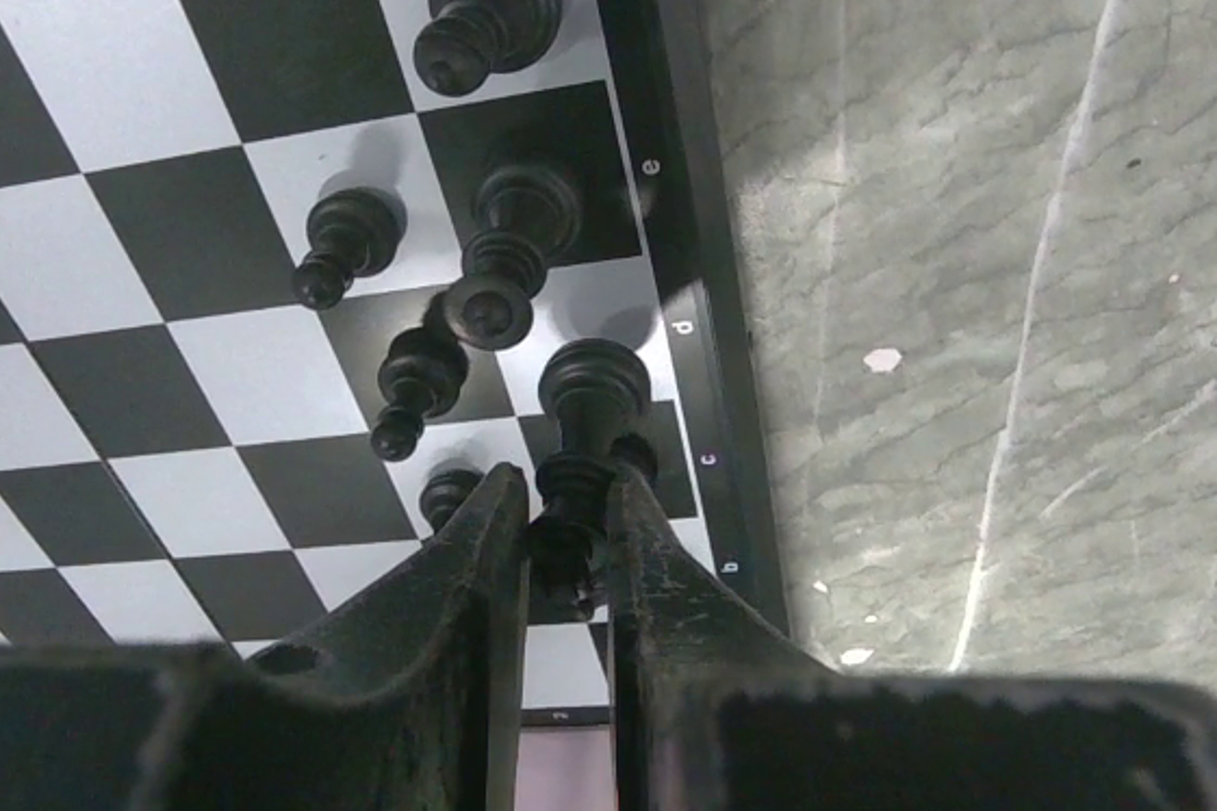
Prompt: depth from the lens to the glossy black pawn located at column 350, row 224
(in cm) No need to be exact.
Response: 16 cm

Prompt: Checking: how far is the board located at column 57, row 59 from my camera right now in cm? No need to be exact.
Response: 15 cm

